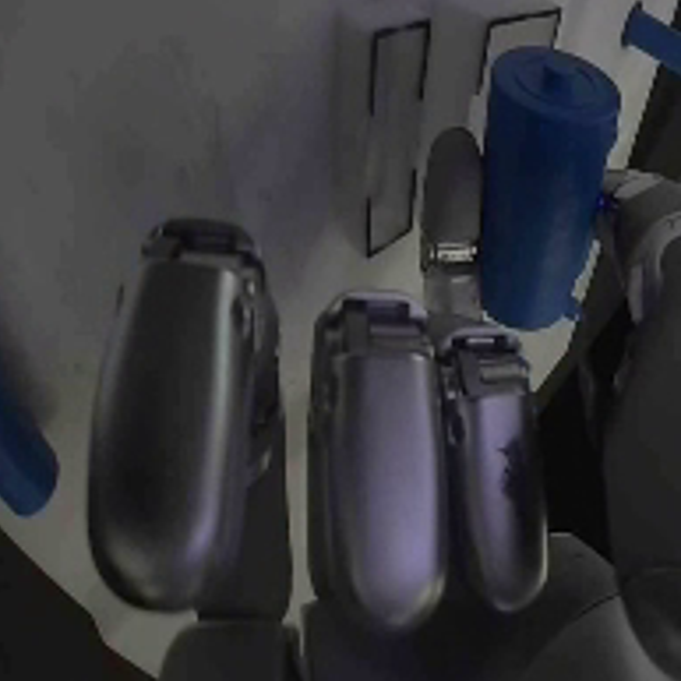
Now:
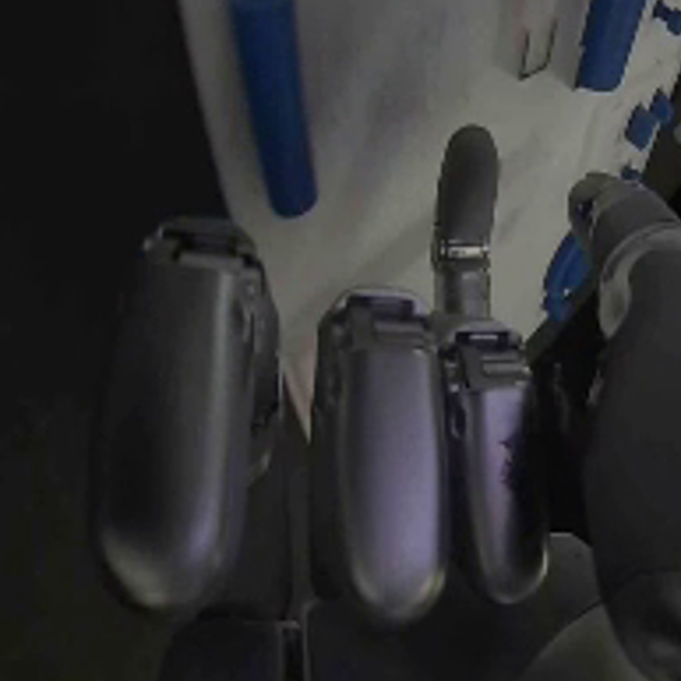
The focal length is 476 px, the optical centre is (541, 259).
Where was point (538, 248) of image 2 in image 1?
hidden
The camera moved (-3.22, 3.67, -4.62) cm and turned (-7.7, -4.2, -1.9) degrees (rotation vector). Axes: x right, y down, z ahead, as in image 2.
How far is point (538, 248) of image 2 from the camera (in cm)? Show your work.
In image 1: hidden, so can't triangulate
Depth by eye ≈ 33.0 cm
